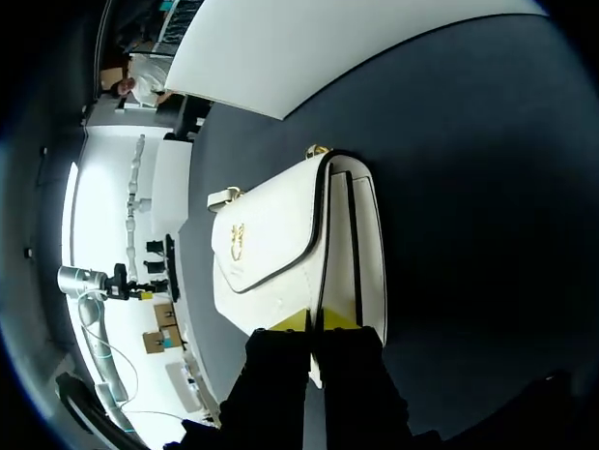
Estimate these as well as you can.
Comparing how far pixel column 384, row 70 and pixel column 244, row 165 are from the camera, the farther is pixel column 244, row 165.
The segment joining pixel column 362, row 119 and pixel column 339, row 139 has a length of three centimetres.
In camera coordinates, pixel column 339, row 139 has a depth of seventeen centimetres.
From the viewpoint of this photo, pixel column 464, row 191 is nine centimetres away.
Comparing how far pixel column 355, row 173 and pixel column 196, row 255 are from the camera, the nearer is pixel column 355, row 173.
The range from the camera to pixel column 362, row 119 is fifteen centimetres.
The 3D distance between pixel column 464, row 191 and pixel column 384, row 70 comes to twelve centimetres.
